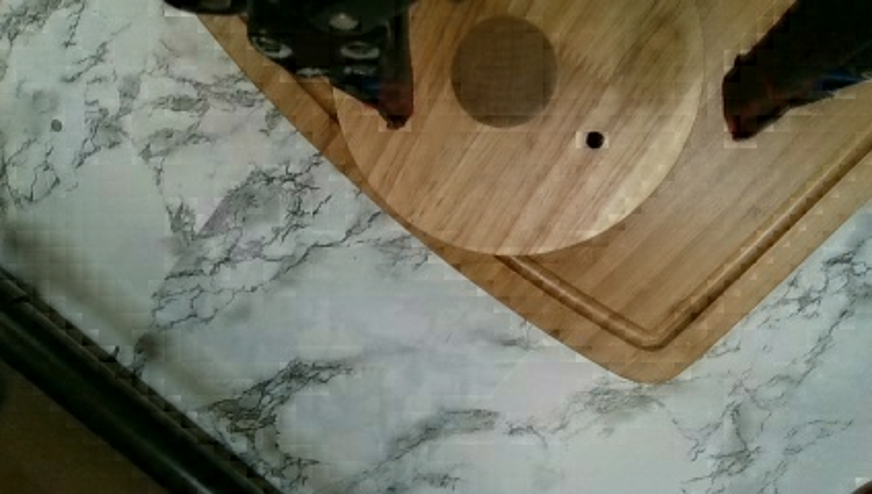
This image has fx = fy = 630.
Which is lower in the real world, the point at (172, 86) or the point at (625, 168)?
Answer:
The point at (172, 86).
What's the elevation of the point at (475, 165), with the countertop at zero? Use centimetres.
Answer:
About 4.6 centimetres.
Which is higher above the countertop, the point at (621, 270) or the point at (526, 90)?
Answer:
The point at (526, 90).
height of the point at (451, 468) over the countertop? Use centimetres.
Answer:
About 0.0 centimetres.
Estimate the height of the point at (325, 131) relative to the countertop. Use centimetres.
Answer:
About 1.7 centimetres.
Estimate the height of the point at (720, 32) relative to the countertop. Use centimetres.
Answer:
About 1.9 centimetres.
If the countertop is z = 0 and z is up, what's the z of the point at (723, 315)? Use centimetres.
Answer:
About 2.0 centimetres.
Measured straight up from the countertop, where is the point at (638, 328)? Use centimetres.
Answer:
About 1.9 centimetres.
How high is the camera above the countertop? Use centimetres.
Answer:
About 29.4 centimetres.
